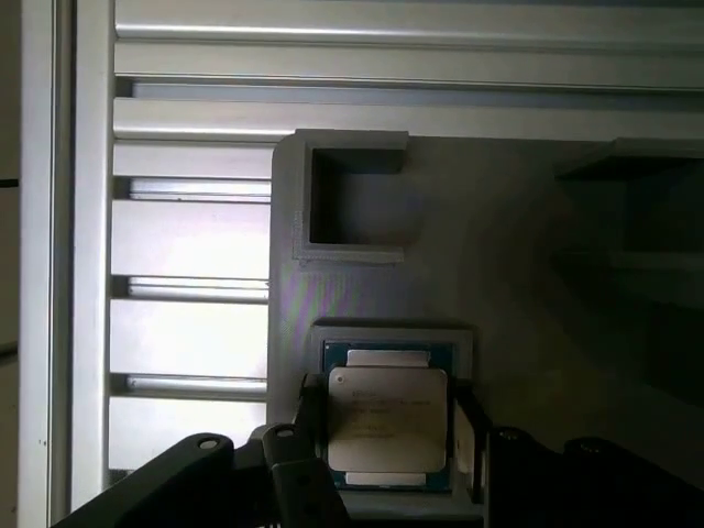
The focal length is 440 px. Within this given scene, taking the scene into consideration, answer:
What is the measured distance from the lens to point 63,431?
6.95 inches

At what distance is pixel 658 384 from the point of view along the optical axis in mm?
164

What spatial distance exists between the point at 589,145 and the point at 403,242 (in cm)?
8.1

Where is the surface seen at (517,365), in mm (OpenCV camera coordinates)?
(63, 37, 165)

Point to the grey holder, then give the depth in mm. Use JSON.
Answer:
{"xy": [518, 241], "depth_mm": 164}

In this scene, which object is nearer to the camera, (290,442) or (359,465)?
(290,442)

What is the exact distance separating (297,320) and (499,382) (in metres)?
0.081

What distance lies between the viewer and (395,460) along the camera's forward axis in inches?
6.07

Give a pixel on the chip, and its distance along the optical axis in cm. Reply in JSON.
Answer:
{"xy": [388, 416], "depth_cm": 15.3}

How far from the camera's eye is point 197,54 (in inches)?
6.68

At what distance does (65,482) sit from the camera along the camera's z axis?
17.7 cm

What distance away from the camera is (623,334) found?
0.539 ft

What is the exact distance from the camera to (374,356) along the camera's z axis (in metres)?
0.159

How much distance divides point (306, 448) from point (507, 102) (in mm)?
145

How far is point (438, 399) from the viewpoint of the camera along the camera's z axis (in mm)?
154

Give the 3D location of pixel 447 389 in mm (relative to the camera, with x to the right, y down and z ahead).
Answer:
(33, 43, 155)

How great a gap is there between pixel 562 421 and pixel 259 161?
156mm

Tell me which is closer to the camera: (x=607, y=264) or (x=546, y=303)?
(x=607, y=264)

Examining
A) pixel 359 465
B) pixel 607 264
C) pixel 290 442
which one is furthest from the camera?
pixel 359 465
